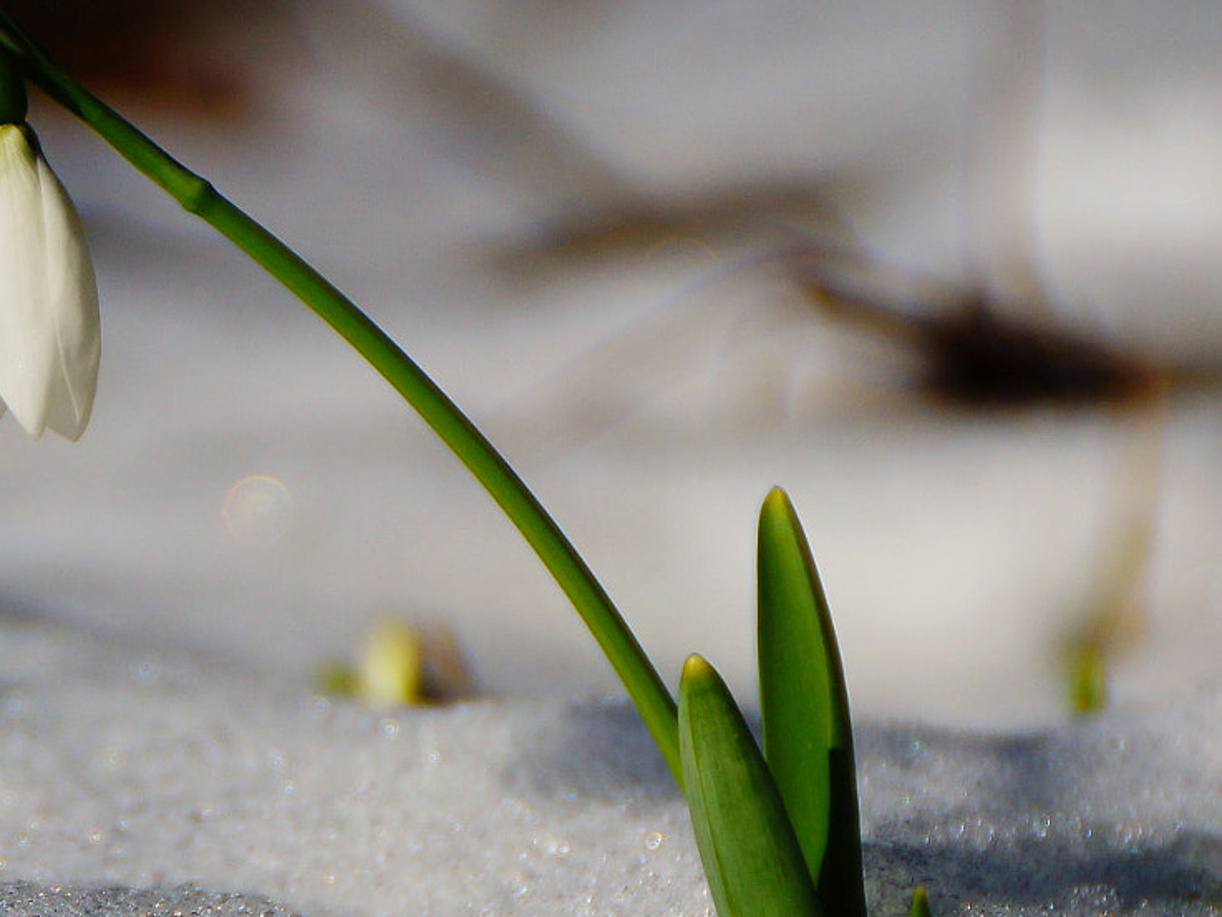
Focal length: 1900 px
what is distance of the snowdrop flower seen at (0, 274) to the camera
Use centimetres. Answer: About 11.7 centimetres.
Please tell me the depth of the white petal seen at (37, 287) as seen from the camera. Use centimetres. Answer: About 11.7 centimetres.
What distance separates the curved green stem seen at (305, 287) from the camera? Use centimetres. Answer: About 12.0 centimetres.
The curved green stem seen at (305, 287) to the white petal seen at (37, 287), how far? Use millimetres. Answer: About 17 millimetres.
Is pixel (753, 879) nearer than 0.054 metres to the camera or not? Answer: No.
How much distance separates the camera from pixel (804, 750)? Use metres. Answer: About 0.122 metres.
